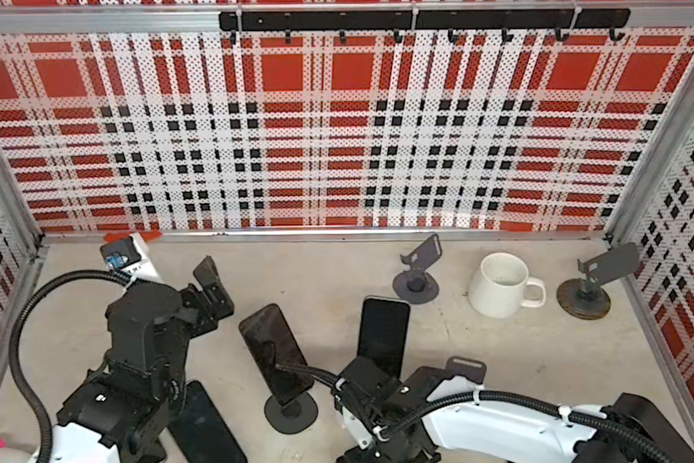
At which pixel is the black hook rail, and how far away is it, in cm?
(559, 20), 89.7 cm
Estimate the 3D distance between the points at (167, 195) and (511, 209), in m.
0.690
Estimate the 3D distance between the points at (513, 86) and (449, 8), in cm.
21.0
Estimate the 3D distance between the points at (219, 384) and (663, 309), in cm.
81.7
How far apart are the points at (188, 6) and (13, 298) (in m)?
0.654
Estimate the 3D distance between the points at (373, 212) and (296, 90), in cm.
32.9
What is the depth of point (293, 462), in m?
0.935
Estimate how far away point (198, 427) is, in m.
0.825
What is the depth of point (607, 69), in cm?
100.3
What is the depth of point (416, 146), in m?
1.139
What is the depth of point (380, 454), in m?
0.759
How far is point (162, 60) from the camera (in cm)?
98.9
